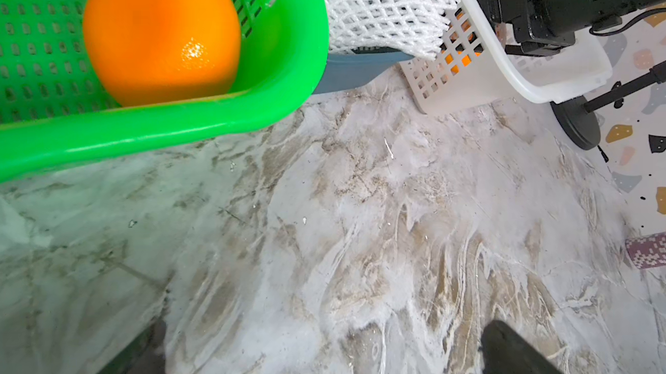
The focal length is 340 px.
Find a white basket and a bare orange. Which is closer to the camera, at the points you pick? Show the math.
White basket: pixel (475, 75), depth ≈ 26.7 cm
Bare orange: pixel (160, 16), depth ≈ 14.8 cm
Comparison: 14.8 < 26.7
Closer: bare orange
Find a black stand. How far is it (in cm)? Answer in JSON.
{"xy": [574, 113], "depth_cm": 52.0}
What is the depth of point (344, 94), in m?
0.29
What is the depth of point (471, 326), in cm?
27.1
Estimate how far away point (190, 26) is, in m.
0.15
